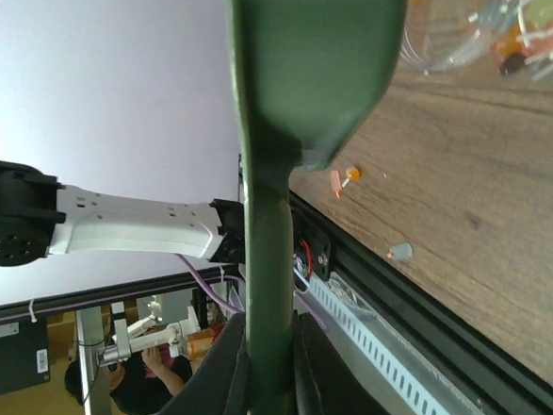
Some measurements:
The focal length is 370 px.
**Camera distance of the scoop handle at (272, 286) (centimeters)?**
7.6cm

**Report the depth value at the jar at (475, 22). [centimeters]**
27.4cm

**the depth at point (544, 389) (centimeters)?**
26.4cm

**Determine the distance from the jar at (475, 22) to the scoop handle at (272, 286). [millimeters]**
293mm

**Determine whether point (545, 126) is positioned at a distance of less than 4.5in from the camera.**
no

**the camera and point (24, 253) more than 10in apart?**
yes

